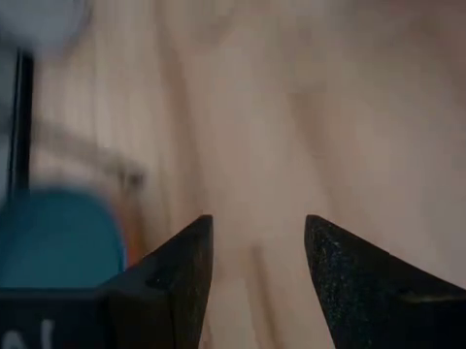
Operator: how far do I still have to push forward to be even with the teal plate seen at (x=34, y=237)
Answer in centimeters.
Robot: Approximately 15.7 centimeters.
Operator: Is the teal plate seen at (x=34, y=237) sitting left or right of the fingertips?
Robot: Going by the photo, left.
